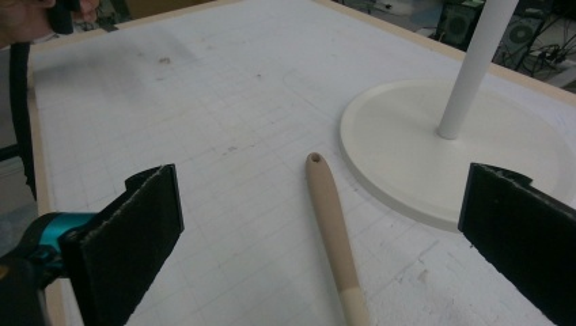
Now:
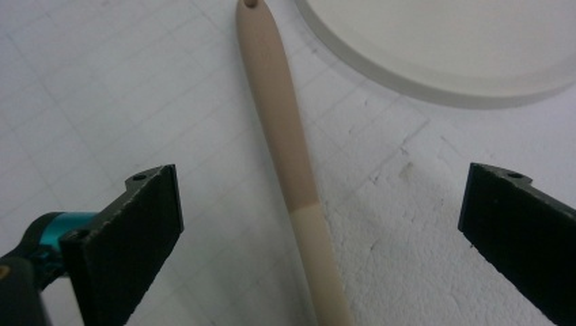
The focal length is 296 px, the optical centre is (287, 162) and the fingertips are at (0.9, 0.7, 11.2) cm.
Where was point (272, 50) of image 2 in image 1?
[328, 188]
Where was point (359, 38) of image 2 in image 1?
[385, 183]
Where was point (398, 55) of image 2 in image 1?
[412, 195]
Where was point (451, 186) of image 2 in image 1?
[459, 290]
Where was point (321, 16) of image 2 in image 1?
[360, 169]
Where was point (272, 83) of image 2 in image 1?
[328, 208]
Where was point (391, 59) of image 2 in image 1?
[408, 197]
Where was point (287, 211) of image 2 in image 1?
[337, 292]
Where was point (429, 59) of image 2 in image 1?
[434, 198]
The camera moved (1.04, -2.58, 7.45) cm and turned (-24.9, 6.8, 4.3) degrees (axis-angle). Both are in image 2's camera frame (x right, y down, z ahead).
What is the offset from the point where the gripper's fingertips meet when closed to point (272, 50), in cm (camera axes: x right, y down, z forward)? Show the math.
Match in image 1: (328, 188)
Lens distortion: small
Corrected for the turn = (328, 188) rotated by (24.9, -6.8, -4.3) degrees = (290, 53)
Shift in x = 290 - 272 = 18 px
Pixels from centre = 290 - 287 = 3 px
Depth = (focal length * move right - pixels from centre * move ahead) / shift = (296 * 1.04 - 3 * 7.45) / 18 = (307.84 - 22.35) / 18 = 285.49 / 18 = 15.9 cm
Right of the camera = (x - centre x) * depth / focal length = (272 - 287) * 15.9 / 296 = -0.8 cm
Down from the camera = (y - centre y) * depth / focal length = (50 - 162) * 15.9 / 296 = -6.0 cm
Offset = (right, down, depth) - fingertips = (-0.8, -6.0, 15.9) - (0.9, 0.7, 11.2) = (-1.7, -6.7, 4.7) cm
Would the fingertips close on that exact spot? no
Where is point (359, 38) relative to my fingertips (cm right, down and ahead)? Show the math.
Match in image 1: (385, 183)
Lens distortion: small
Corrected for the turn = (385, 183) rotated by (24.9, -6.8, -4.3) degrees = (349, 44)
Shift in x = 349 - 359 = -10 px
Pixels from centre = 349 - 287 = 62 px
Depth = (focal length * move right - pixels from centre * move ahead) / shift = (296 * 1.04 - 62 * 7.45) / (-10) = (307.84 - 461.9) / (-10) = -154.06 / (-10) = 15.4 cm
Right of the camera = (x - centre x) * depth / focal length = (359 - 287) * 15.4 / 296 = 3.7 cm
Down from the camera = (y - centre y) * depth / focal length = (38 - 162) * 15.4 / 296 = -6.5 cm
Offset = (right, down, depth) - fingertips = (3.7, -6.5, 15.4) - (0.9, 0.7, 11.2) = (2.8, -7.2, 4.2) cm
Would the fingertips close on that exact spot? no
